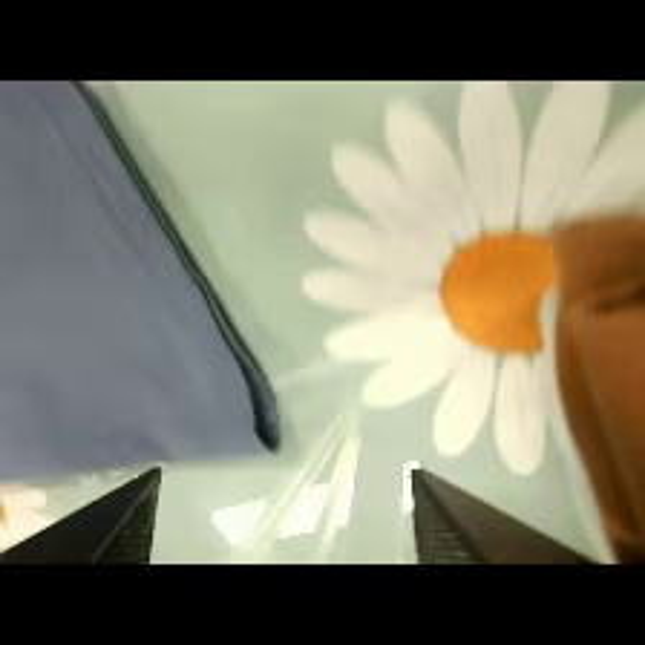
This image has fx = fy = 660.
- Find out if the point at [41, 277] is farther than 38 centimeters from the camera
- no
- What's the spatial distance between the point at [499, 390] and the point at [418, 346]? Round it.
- 3 centimeters
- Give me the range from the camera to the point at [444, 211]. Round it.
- 19 centimeters
